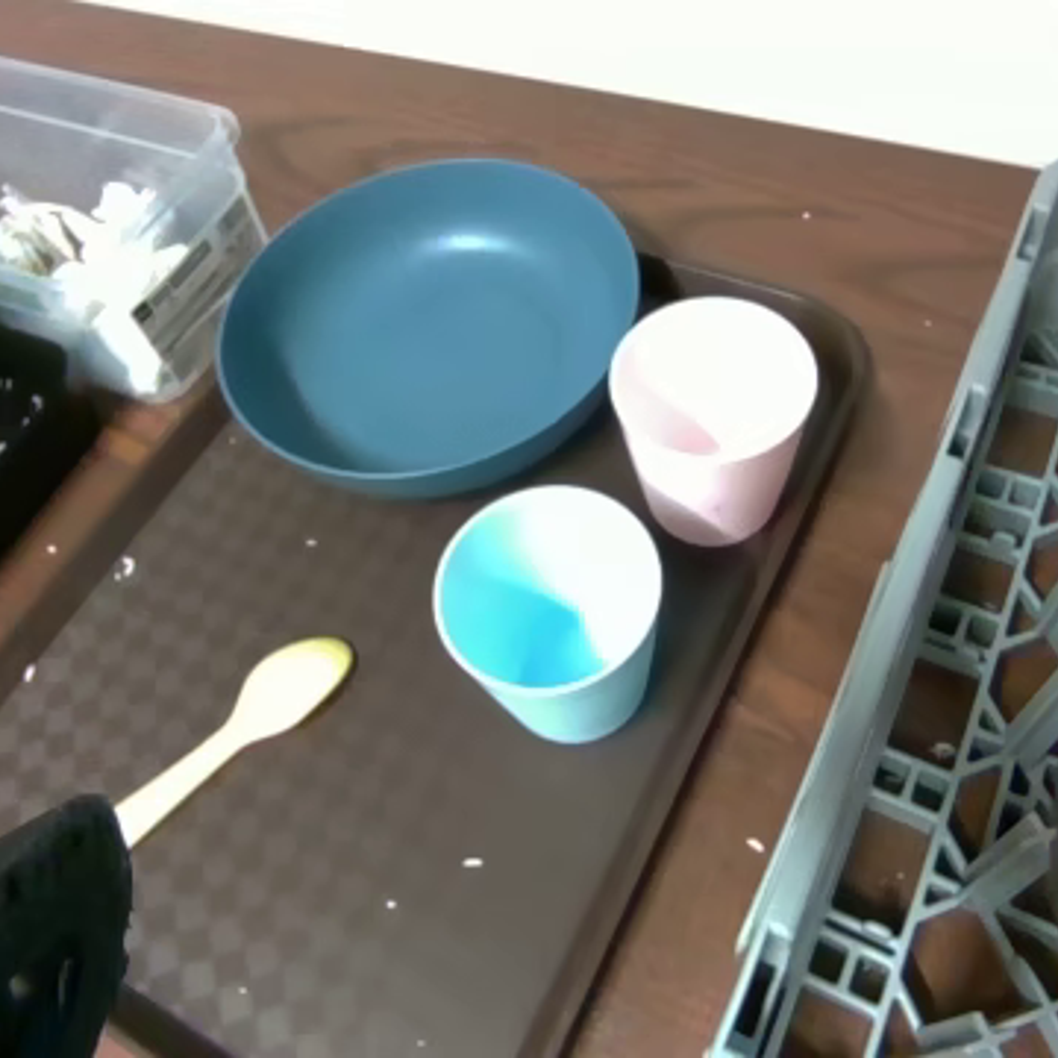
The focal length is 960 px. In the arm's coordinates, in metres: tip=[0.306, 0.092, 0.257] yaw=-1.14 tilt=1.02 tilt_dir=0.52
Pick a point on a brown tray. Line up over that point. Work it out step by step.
Brown tray: at (374, 824)
Where the gripper would land: below the picture
Gap right in the picture ≈ -0.115 m
Gap up in the picture ≈ 0.083 m
Picture right, in the arm's axes = (cos(yaw), sin(yaw)) = (cos(-1.14), sin(-1.14)) = (0.418, -0.909)
Picture up, in the arm's axes = (-sin(yaw), cos(yaw)) = (0.909, 0.418)
Move = gap right * picture right + gap up * picture up = -0.115 * (0.418, -0.909) + 0.083 * (0.909, 0.418) = (0.027, 0.139) m
Goal = tip + move = (0.306, 0.092) + (0.027, 0.139) = (0.333, 0.231) m
Distance to move = sqrt(0.027^2 + 0.139^2) = 0.142 m
Lined up already (within 0.02 m)? 0.142 >= 0.02, so no
